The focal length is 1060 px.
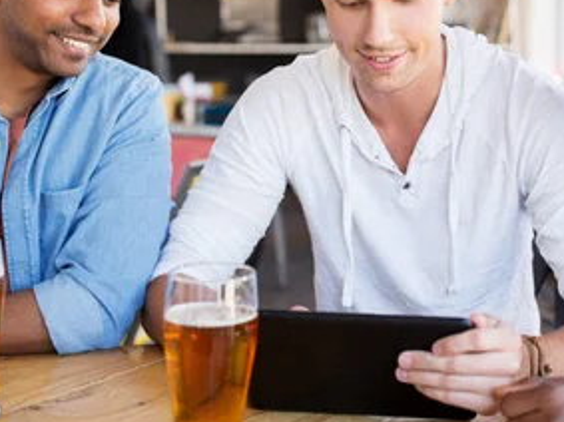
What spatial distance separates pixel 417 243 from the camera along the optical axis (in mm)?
1853

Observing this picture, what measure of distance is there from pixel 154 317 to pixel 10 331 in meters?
0.21

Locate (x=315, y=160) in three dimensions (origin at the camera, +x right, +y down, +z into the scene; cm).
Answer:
(6, -9, 189)

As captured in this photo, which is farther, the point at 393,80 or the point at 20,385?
the point at 393,80

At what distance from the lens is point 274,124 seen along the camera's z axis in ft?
6.18

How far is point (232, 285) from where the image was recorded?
3.56 feet

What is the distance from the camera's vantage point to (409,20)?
169 centimetres

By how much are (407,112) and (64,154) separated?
592 mm

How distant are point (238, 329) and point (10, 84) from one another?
1.05m

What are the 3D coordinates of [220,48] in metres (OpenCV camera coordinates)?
(-0.42, -1.11, 7.25)

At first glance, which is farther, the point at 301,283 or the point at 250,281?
the point at 301,283

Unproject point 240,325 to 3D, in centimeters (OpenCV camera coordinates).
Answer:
(-4, 12, 110)

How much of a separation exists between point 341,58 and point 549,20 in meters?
6.25

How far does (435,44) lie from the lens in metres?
1.78

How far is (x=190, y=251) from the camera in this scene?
171 centimetres

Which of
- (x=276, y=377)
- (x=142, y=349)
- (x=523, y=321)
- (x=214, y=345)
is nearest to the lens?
(x=214, y=345)

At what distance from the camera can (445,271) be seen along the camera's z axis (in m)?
1.85

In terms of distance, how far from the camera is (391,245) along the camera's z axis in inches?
73.0

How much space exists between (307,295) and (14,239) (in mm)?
3185

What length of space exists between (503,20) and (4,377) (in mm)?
6658

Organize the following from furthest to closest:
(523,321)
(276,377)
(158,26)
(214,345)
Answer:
1. (158,26)
2. (523,321)
3. (276,377)
4. (214,345)

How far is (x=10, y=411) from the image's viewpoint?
134 cm

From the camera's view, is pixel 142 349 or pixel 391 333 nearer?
pixel 391 333
